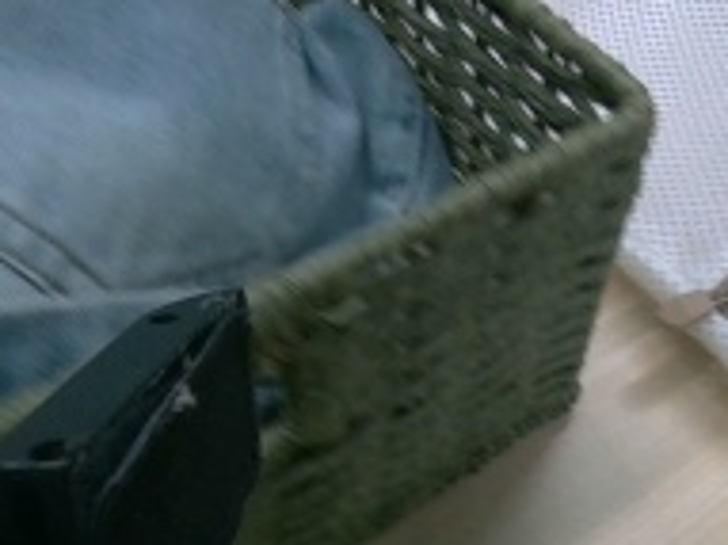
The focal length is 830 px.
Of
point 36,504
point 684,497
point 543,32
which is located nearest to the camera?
point 36,504

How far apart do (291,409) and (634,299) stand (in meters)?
0.157

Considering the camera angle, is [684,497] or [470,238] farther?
[684,497]

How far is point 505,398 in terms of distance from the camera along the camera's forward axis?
215 mm

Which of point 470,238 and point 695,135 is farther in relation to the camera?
point 695,135

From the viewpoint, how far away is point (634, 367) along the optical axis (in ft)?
0.851

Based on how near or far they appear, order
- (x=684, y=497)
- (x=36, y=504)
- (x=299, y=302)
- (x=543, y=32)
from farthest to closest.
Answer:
(x=684, y=497)
(x=543, y=32)
(x=299, y=302)
(x=36, y=504)

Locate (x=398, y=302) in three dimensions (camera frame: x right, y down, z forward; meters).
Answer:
(0.007, 0.006, 0.156)

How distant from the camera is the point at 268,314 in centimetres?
13.9

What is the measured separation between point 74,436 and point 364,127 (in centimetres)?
19.2

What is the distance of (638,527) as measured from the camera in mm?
227

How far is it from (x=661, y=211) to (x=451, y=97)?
0.095m

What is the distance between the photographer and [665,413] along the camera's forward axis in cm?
24.9

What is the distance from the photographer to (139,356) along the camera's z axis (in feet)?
0.271

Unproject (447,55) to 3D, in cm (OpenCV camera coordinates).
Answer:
(2.4, -6.0, 22.9)

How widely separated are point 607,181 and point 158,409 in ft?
0.389

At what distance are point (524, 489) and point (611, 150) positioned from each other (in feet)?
0.379

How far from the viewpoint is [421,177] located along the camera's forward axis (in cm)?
24.5

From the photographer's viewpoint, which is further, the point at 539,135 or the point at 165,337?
the point at 539,135

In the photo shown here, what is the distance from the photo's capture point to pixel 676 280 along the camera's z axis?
26.7 centimetres

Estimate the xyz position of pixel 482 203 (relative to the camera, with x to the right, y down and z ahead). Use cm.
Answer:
(2.2, -1.3, 15.0)

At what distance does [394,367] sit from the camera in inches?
6.71

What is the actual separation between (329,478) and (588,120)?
3.91 inches
